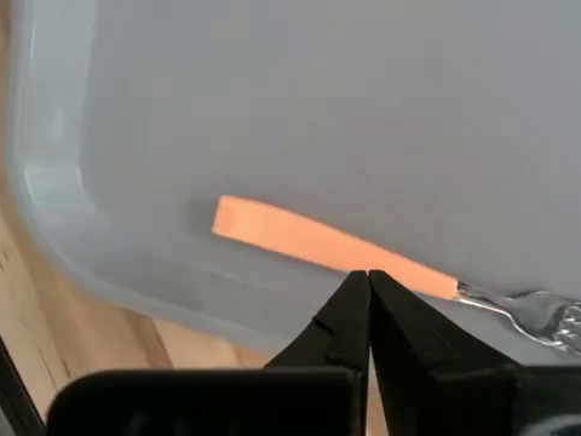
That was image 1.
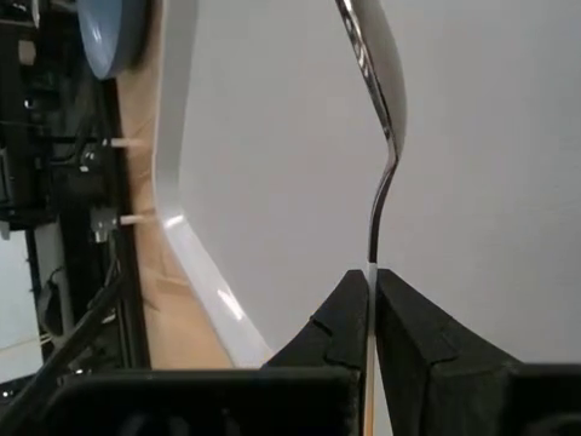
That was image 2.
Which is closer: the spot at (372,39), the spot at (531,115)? The spot at (372,39) is the nearer one.
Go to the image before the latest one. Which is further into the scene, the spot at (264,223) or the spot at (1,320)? The spot at (1,320), by depth.
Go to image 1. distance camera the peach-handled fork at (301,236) Maybe 7.0 inches.
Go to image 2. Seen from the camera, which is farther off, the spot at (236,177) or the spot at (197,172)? The spot at (197,172).
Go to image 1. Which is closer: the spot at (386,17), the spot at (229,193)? Closer: the spot at (386,17)
